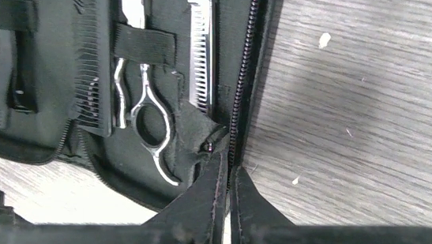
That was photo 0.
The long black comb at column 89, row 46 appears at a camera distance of 17.5 cm.
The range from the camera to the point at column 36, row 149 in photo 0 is 21.8 cm.
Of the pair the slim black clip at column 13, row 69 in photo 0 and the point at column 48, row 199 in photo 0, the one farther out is the point at column 48, row 199 in photo 0.
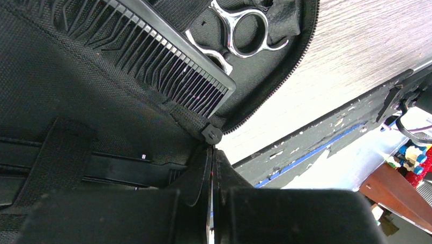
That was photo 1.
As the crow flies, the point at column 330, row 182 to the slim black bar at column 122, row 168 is 46.8 cm.
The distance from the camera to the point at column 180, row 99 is 11.8 cm.
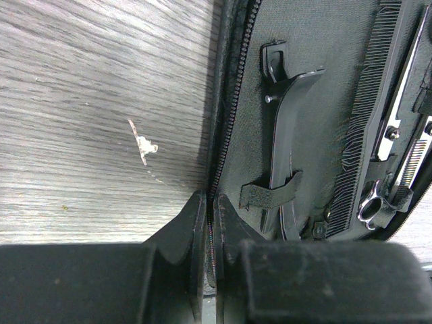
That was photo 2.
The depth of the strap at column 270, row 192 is 16.0 cm.
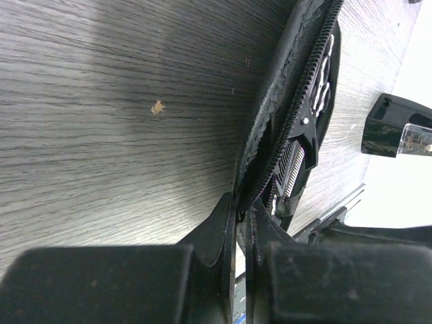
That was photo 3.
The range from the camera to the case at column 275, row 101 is 13.2 cm.
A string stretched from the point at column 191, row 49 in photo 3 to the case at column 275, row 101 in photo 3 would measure 5.3 cm.
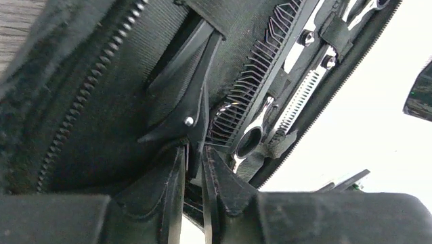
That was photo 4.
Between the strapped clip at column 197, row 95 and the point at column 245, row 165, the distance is 8.8 cm.
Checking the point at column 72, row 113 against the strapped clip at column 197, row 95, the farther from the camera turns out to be the strapped clip at column 197, row 95.
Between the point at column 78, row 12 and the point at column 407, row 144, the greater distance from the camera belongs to the point at column 407, row 144.
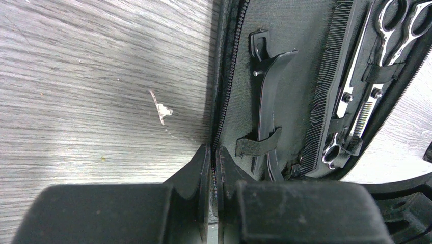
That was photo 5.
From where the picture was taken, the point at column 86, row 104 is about 10.5 cm away.
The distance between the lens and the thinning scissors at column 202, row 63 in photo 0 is 15.1 cm.
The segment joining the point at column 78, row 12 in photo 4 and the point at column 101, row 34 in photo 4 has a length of 0.9 cm.
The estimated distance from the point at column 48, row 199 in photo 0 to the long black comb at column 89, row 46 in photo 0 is 13.7 cm.
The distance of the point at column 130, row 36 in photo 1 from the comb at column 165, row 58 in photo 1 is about 1.6 cm.
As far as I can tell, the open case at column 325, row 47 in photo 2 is 13.9 cm from the camera.
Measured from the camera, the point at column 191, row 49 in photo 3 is 15.0 cm away.
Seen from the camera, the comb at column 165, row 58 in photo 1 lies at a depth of 9.7 cm.
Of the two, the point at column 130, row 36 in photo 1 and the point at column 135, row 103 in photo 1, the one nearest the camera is the point at column 130, row 36 in photo 1.
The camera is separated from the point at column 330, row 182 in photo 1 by 47.3 cm.
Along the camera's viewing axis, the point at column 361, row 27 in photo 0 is 12.2 cm out.
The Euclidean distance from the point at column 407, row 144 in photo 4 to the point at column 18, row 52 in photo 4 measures 81.5 cm.
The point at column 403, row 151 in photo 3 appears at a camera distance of 51.9 cm.
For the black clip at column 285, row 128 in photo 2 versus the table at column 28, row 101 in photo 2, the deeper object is the black clip.
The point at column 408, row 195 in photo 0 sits 12.8 cm from the camera.
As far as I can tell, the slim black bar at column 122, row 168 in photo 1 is 11.3 cm from the camera.
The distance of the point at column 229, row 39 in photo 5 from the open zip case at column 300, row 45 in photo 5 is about 5.3 cm.
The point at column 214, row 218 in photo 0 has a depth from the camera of 8.7 cm.
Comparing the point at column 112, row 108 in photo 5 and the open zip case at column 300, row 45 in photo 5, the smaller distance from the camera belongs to the point at column 112, row 108 in photo 5.
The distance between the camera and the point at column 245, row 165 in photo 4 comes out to 19.5 cm.
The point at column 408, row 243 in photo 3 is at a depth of 14.1 cm.
